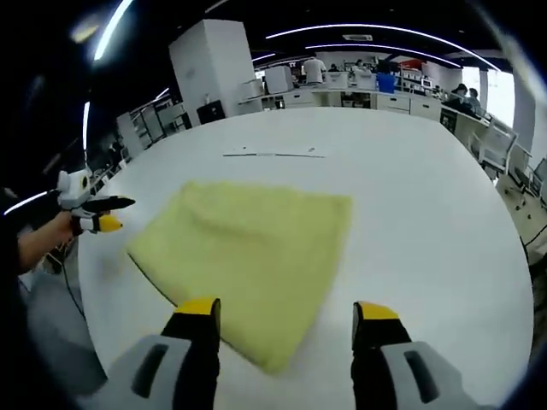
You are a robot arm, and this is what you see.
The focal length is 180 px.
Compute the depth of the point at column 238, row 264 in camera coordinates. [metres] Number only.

0.198

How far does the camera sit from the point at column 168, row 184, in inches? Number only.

16.7

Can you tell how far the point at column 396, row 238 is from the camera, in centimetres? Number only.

18.0

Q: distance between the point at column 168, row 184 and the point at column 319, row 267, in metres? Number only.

0.456

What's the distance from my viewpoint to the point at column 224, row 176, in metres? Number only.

0.367

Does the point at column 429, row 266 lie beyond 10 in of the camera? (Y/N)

N.

